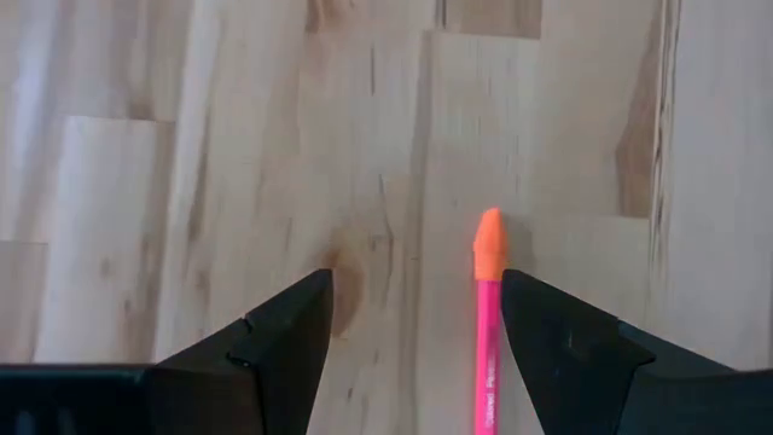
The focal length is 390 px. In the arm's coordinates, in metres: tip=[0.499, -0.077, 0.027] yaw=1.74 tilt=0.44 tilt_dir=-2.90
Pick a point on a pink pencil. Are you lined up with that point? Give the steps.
Pink pencil: pixel (489, 247)
Where the gripper would land: (421, 282)
Gap right in the picture ≈ 0.024 m
Gap up in the picture ≈ 0.012 m
Picture right, in the arm's axes = (cos(yaw), sin(yaw)) = (cos(1.74), sin(1.74)) = (-0.168, 0.986)
Picture up, in the arm's axes = (-sin(yaw), cos(yaw)) = (-0.986, -0.168)
Move = gap right × picture right + gap up × picture up = 0.024 × (-0.168, 0.986) + 0.012 × (-0.986, -0.168) = (-0.016, 0.022) m
Goal = tip + move = (0.499, -0.077) + (-0.016, 0.022) = (0.483, -0.055) m
Length of the move = √((-0.016)² + 0.022²) = 0.027 m
Lined up (within 0.02 m)? 0.027 ≥ 0.02, so no
